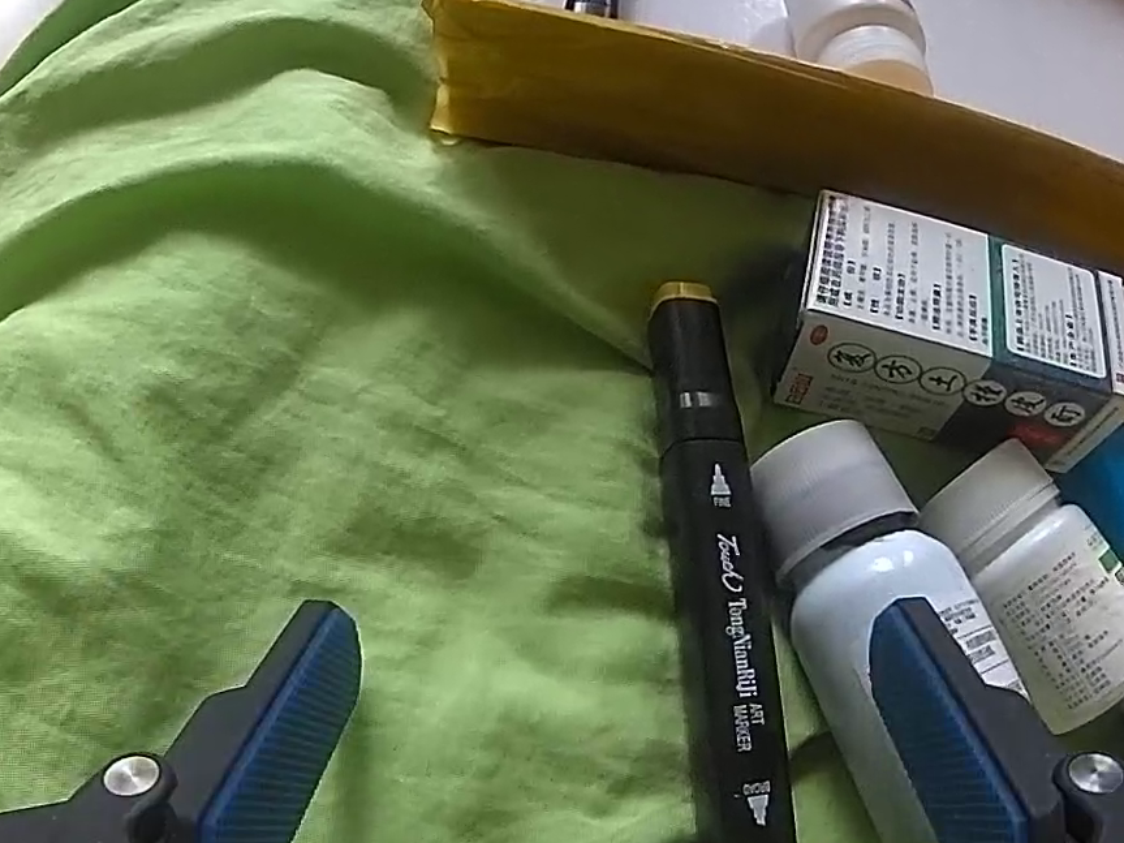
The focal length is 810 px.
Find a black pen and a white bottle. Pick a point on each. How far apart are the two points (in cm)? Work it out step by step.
Black pen: at (706, 485), depth: about 14.1 cm
White bottle: at (1082, 637), depth: about 13.0 cm
Offset across the image: about 7.9 cm
Depth offset = 14.1 - 13.0 = 1.1 cm
Straight-line distance = sqrt(offset across the image^2 + depth offset^2) = sqrt(7.9^2 + 1.1^2) = 8.0 cm
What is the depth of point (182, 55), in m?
0.166
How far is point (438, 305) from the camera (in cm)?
15.3
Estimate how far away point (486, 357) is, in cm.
15.3
